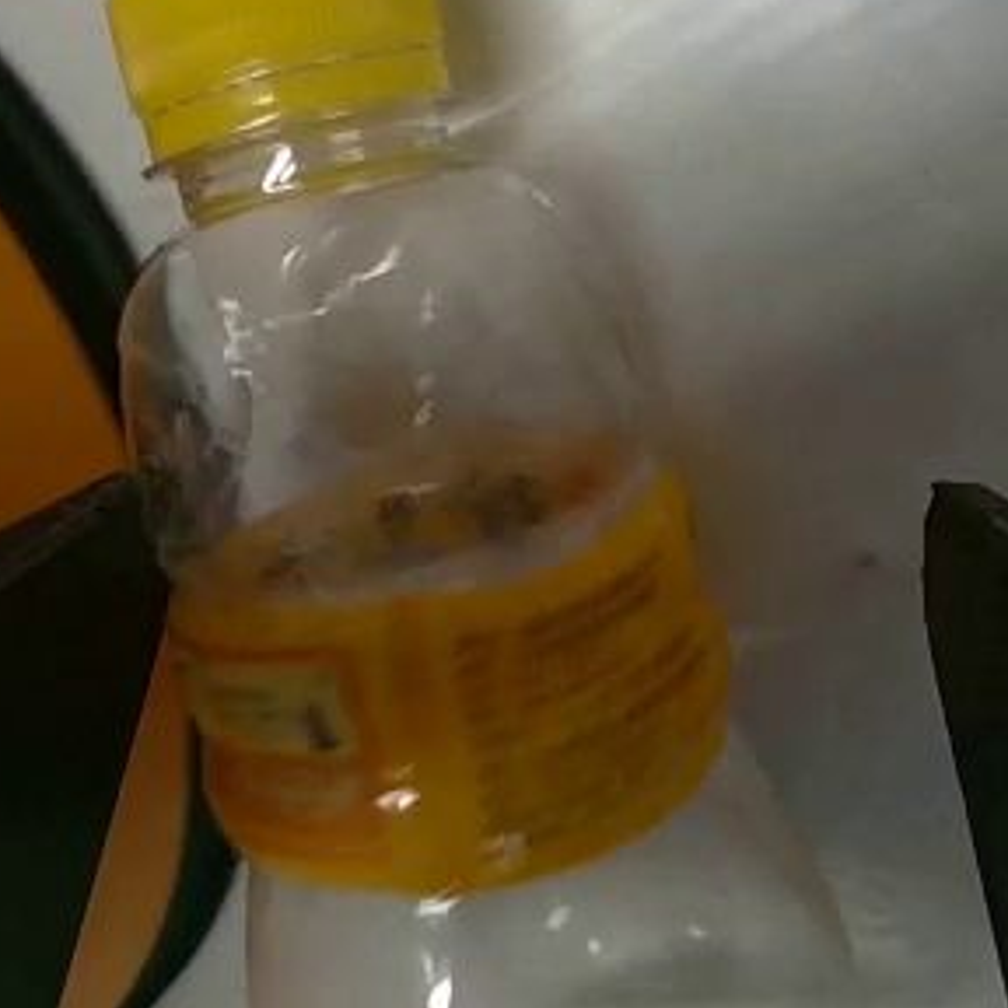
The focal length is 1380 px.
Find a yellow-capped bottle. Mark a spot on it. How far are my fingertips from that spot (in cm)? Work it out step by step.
Where the fingertips would meet: pixel (539, 511), depth ≈ 14.9 cm
Yellow-capped bottle: pixel (551, 953), depth ≈ 13.2 cm
Ahead = object depth - fingertip depth = 13.2 - 14.9 = -1.7 cm
Right of the fingertips ≈ 0.2 cm
Down from the fingertips ≈ 4.1 cm
Straight-line distance = √(ahead² + right² + down²) = √((-1.7)² + 0.2² + 4.1²) = 4.4 cm
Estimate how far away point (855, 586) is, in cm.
16.2
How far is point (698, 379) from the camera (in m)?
0.160
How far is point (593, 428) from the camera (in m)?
0.136
